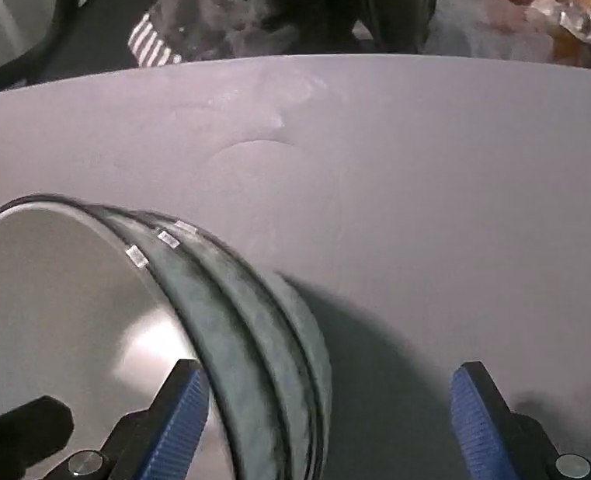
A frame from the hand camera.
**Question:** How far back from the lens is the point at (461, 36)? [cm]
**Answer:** approx. 51.5 cm

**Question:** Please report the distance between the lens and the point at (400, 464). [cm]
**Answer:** approx. 16.8 cm

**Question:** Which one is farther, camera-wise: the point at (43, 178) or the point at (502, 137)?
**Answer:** the point at (43, 178)

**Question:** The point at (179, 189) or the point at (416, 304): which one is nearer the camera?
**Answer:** the point at (416, 304)

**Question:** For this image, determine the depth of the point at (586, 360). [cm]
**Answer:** approx. 14.9 cm

